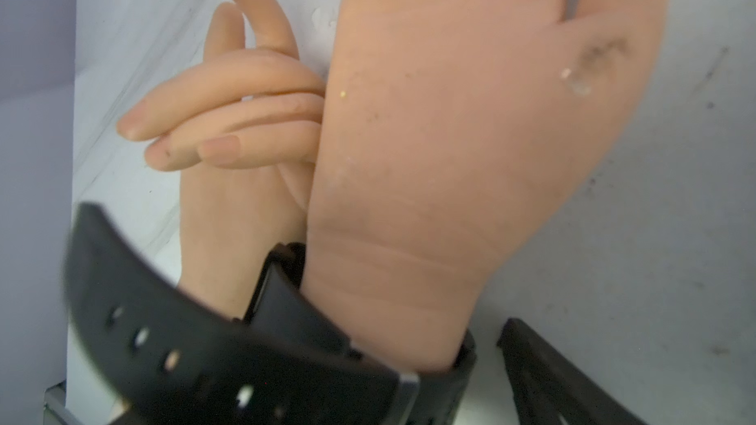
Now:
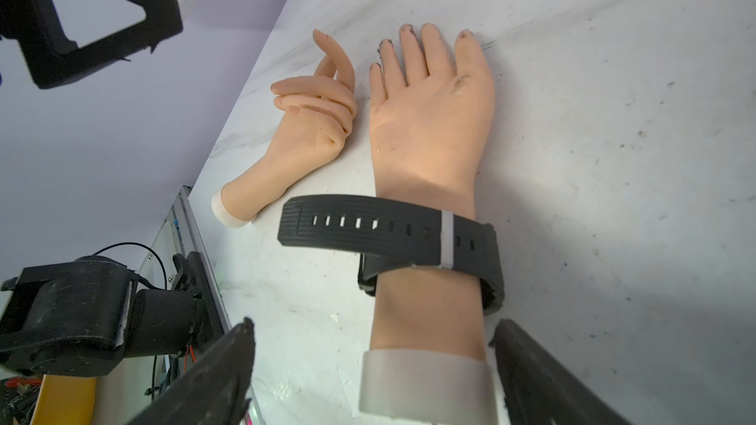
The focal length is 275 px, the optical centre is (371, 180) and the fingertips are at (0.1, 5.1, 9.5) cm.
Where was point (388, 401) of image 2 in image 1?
out of view
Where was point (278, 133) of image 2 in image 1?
[188, 217]
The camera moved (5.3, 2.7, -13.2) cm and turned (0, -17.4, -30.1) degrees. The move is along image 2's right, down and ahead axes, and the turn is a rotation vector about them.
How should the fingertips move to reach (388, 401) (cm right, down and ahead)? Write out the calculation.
Same point in image 1: out of view, so can't triangulate
Estimated depth ≈ 9.1 cm
Right of the camera ≈ 0.6 cm
Down from the camera ≈ 6.8 cm
From the fingertips = (right, down, depth) - fingertips = (0.6, 6.8, 9.1) - (0.1, 5.1, 9.5) = (0.5, 1.7, -0.4) cm
Would the fingertips close on that exact spot? maybe
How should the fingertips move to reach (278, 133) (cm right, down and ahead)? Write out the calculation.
Same point in image 1: (188, 217)
Lens distortion: small
Corrected for the turn = (188, 217) rotated by (0, 17.4, 30.1) degrees = (293, 148)
Shift in x = 293 - 278 = 15 px
Pixels from centre = 293 - 371 = -78 px
Depth = (focal length * move right - pixels from centre * move ahead) / shift = (275 * 5.3 - (-78) * (-13.2)) / 15 = (1457.5 - 1029.6) / 15 = 427.9 / 15 = 28.5 cm
Right of the camera ≈ -9.5 cm
Down from the camera ≈ -4.6 cm
From the fingertips = (right, down, depth) - fingertips = (-9.5, -4.6, 28.5) - (0.1, 5.1, 9.5) = (-9.6, -9.7, 19.0) cm
Would the fingertips close on that exact spot? no
